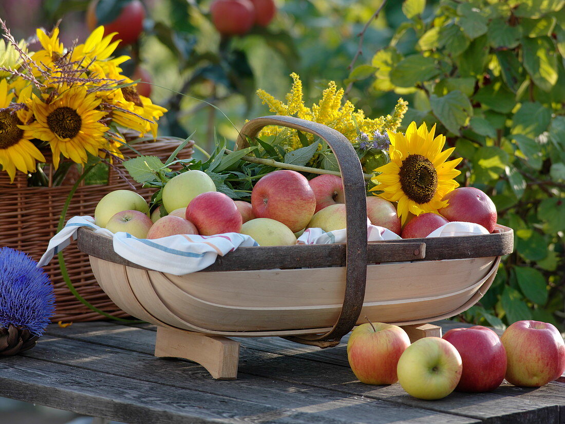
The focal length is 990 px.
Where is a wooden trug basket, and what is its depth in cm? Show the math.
Position in the image: (301, 278)
Edges: (115, 303), (512, 248)
Size in pixels = sqrt((512 - 115)**2 + (303 - 248)**2) = 401 px
Physical size ~ 47.5 cm
Distance = focal length * physical size / size in pixels = 990 * 47.5 / 401 = 117.3 cm
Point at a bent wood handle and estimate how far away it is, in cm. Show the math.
Position in the image: (351, 219)
Edges: (311, 120), (356, 321)
Size in pixels = sqrt((356 - 311)**2 + (321 - 120)**2) = 206 px
Physical size ~ 23.9 cm
Distance = focal length * physical size / size in pixels = 990 * 23.9 / 206 = 114.9 cm
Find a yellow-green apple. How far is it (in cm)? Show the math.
Position in the image: (376, 352)
Edges: (365, 383), (386, 324)
Size in pixels = sqrt((386 - 365)**2 + (383 - 324)**2) = 63 px
Physical size ~ 7.4 cm
Distance = focal length * physical size / size in pixels = 990 * 7.4 / 63 = 116.3 cm
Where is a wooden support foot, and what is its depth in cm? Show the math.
Position in the image: (200, 351)
Edges: (157, 336), (237, 362)
Size in pixels = sqrt((237 - 157)**2 + (362 - 336)**2) = 84 px
Physical size ~ 10.4 cm
Distance = focal length * physical size / size in pixels = 990 * 10.4 / 84 = 122.6 cm
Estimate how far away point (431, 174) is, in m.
1.29
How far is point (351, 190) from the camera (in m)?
1.14
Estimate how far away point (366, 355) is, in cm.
115.9
